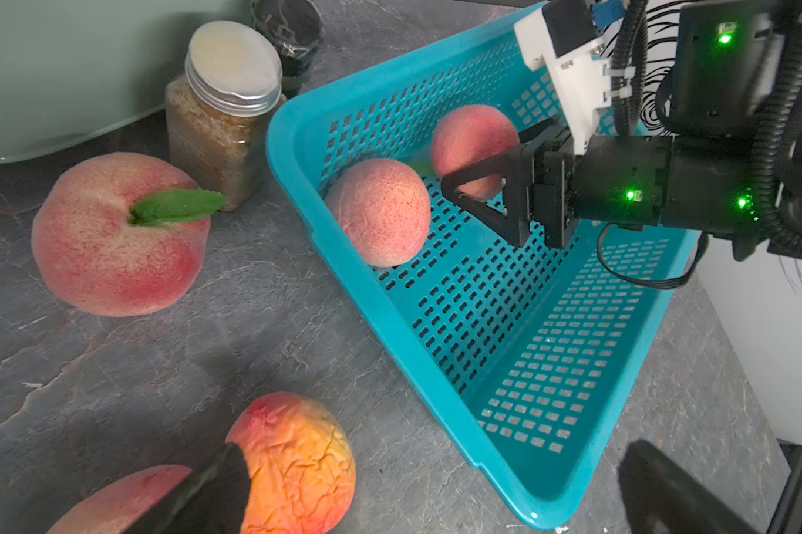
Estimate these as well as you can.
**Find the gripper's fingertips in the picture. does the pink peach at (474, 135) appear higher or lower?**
Higher.

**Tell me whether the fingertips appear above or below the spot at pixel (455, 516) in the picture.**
Above.

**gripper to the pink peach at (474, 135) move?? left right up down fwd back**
3.1 centimetres to the right, 1.8 centimetres up and 23.1 centimetres forward.

